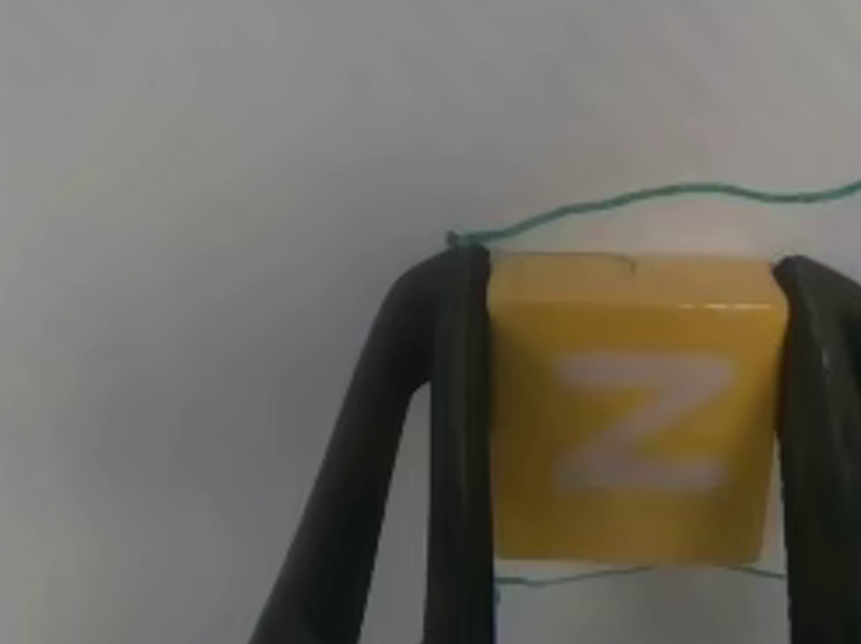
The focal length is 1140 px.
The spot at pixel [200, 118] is 0.0 centimeters above the table.
